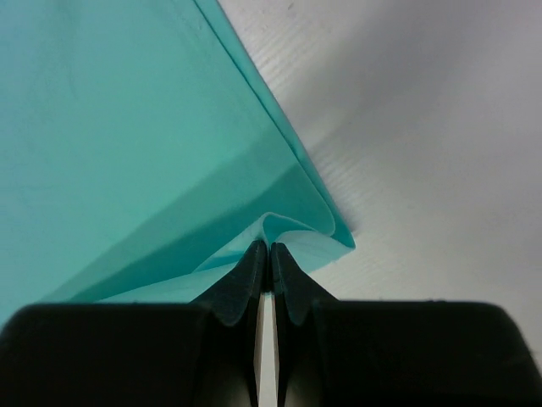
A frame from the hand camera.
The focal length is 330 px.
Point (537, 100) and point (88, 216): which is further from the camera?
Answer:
point (88, 216)
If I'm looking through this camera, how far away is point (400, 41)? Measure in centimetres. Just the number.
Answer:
16.9
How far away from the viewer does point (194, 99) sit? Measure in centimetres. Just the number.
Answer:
19.4
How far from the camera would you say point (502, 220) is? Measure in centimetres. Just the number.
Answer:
20.6
